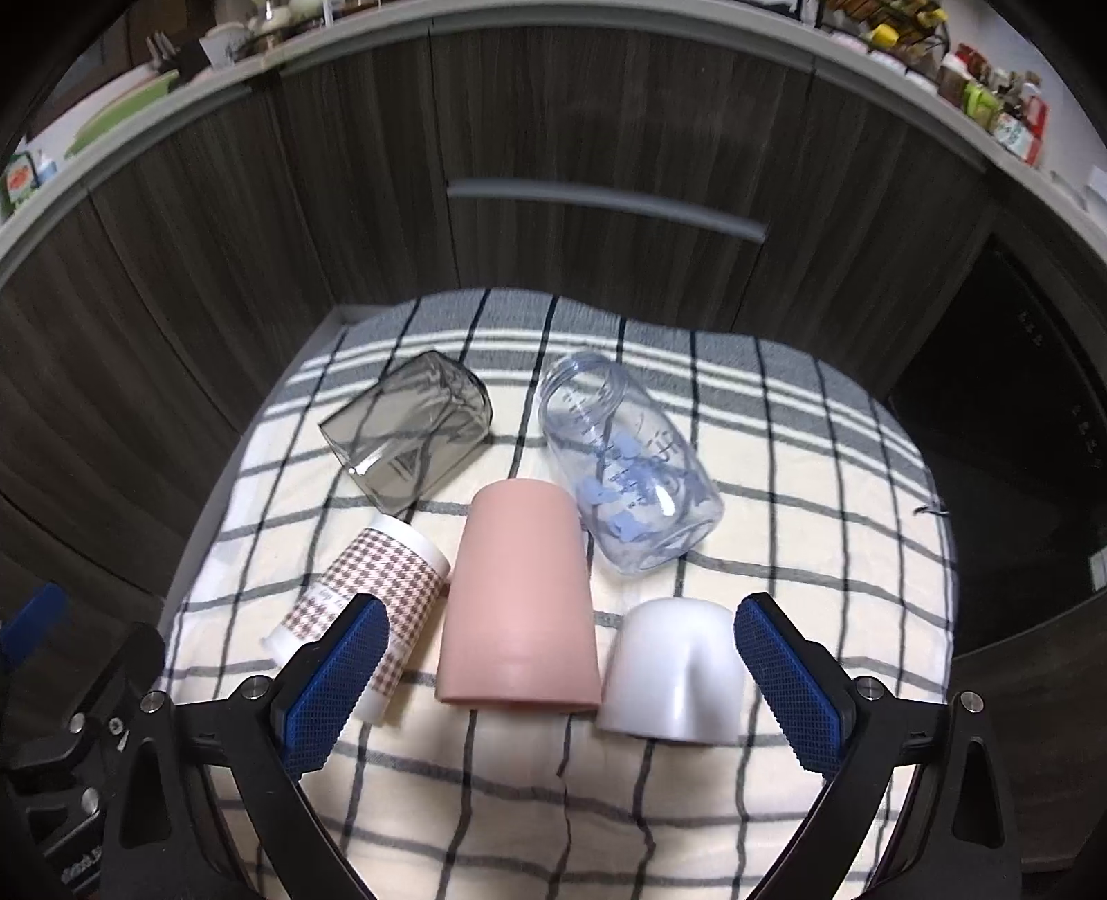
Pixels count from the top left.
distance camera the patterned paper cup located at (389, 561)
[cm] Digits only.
18.7

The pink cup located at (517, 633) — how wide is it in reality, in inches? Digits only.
2.5

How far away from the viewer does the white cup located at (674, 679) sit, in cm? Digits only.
15.6

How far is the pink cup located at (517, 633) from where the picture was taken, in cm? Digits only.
16.1

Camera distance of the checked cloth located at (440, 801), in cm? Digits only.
17.0

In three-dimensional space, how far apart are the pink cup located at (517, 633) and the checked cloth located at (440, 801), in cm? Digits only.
12.0

